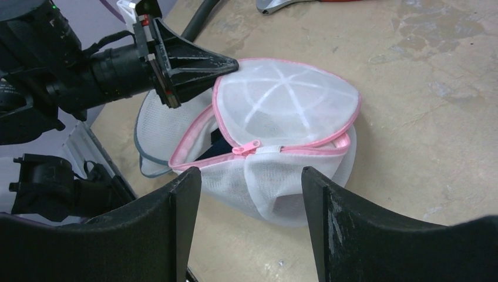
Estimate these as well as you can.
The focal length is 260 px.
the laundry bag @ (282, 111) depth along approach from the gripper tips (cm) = 9.6
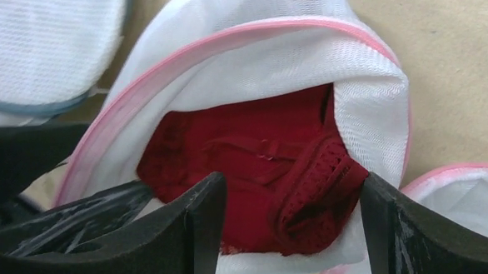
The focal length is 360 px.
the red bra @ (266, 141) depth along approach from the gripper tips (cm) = 4.1
